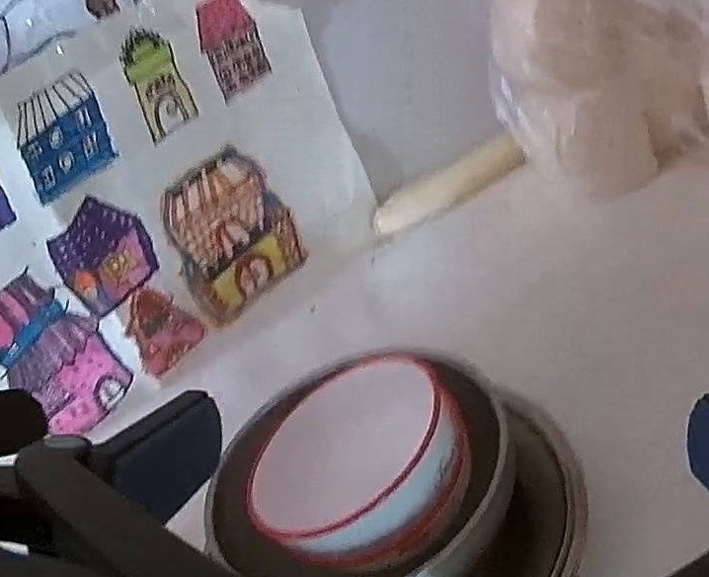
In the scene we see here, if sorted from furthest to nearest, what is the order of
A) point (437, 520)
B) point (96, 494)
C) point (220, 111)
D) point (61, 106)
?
point (220, 111)
point (61, 106)
point (437, 520)
point (96, 494)

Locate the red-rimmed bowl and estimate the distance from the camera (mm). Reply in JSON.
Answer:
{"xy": [346, 465], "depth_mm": 263}

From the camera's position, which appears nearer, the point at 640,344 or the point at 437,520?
the point at 437,520

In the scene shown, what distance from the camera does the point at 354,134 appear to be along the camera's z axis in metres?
0.49

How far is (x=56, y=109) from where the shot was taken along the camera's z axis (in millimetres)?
393

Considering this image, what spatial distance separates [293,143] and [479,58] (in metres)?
0.15

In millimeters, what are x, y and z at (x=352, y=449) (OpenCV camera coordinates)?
(-2, 59, 267)

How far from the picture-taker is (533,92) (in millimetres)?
420

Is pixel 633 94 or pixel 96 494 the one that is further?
pixel 633 94

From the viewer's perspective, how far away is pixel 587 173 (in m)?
0.43

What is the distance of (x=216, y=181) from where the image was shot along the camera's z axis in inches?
17.90

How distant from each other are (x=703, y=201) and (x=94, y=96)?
366mm

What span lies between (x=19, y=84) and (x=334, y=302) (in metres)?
0.24

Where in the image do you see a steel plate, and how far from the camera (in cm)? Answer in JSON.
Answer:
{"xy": [568, 500], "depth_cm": 25.0}

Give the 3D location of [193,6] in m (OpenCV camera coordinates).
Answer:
(-0.100, -0.165, 0.408)

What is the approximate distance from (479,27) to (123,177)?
270mm

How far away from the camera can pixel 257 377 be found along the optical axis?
43.8 centimetres

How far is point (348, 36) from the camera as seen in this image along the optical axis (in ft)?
1.51

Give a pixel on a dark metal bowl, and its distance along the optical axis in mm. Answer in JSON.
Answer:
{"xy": [496, 449], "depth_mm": 253}

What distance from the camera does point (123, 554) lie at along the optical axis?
0.07m
